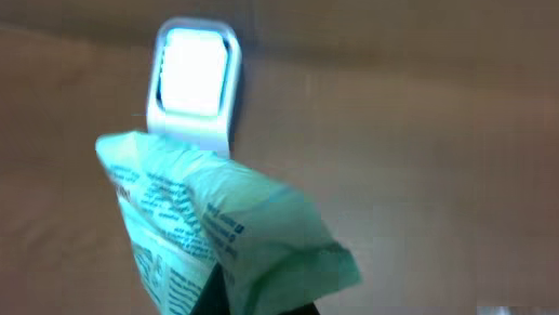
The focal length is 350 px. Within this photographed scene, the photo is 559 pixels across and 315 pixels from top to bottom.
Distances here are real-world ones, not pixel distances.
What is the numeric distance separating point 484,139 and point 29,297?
20.69 inches

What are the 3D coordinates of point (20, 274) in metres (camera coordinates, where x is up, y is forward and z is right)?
(-0.126, 0.367, -0.281)

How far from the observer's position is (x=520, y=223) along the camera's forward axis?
36.9 centimetres

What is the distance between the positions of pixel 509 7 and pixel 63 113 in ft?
1.680

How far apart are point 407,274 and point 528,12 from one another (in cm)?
27.8

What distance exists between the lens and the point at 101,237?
37.8 centimetres

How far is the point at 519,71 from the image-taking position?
41.6cm

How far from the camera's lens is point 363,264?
14.20 inches

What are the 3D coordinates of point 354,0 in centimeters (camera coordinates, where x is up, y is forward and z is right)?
(16.0, 35.7, 7.6)

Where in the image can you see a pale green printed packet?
[216,232]

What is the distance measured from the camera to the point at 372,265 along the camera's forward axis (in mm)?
360

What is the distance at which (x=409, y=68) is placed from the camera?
0.437m

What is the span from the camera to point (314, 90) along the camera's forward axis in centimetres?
43.3

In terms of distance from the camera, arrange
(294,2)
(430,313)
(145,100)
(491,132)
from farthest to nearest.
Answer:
(145,100) → (491,132) → (294,2) → (430,313)

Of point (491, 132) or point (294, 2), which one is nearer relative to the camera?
point (294, 2)

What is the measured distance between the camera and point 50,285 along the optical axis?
36.2cm

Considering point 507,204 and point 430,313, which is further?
point 507,204

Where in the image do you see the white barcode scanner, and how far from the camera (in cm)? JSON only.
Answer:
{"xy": [195, 80], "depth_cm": 35.8}

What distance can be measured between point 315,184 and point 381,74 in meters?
0.165
